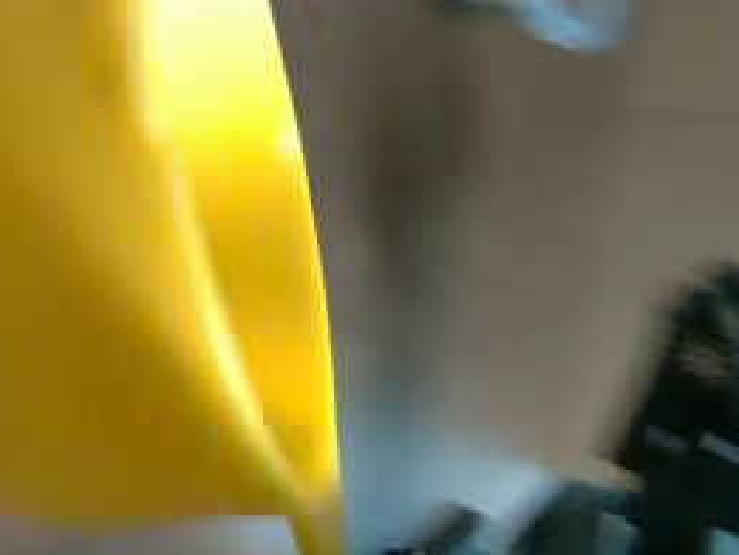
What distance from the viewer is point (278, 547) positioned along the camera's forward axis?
429mm

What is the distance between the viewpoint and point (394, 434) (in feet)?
1.765

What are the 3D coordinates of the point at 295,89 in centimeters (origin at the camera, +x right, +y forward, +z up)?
(-3.0, 37.9, 7.7)

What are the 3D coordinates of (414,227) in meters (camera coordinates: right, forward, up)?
(0.025, 0.513, 0.027)

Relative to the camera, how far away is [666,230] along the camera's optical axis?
957 mm

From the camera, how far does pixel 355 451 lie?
491 millimetres

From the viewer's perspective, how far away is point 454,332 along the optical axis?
60.0 centimetres

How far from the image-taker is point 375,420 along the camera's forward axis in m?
0.509

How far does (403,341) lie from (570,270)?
1.216 feet

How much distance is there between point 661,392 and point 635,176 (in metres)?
0.646

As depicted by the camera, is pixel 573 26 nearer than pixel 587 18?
Yes

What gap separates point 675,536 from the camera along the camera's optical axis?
37.6 centimetres

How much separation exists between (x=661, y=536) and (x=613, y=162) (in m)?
0.608

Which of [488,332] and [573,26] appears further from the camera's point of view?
[488,332]

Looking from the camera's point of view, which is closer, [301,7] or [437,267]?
[301,7]

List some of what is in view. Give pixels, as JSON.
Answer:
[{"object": "blurred scoop", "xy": [41, 159]}]

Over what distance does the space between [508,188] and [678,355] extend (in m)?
0.300

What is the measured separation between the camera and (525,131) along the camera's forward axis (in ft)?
2.165
